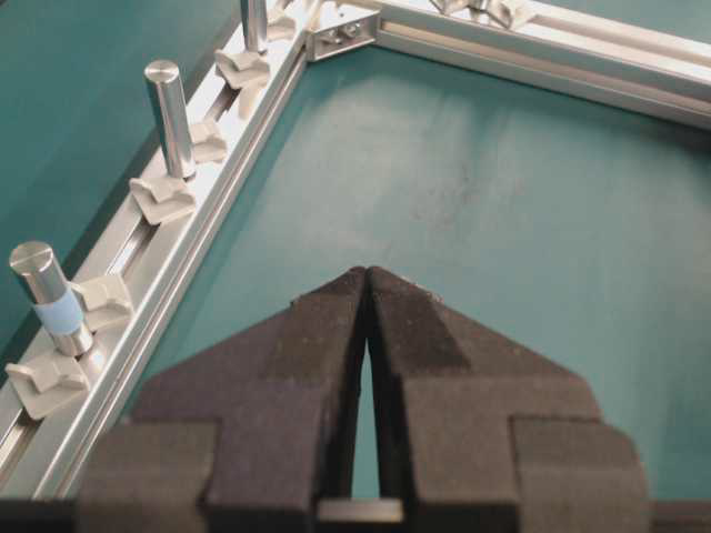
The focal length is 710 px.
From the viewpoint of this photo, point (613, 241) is 311 millimeters away.
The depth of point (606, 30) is 347 millimeters.
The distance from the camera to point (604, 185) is 328 millimeters.
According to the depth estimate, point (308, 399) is 79 millimeters from the camera.
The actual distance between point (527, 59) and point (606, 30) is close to 40 millimeters.
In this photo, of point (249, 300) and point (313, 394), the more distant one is point (249, 300).
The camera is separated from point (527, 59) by 357 millimeters.
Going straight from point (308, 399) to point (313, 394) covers 1 millimeter.
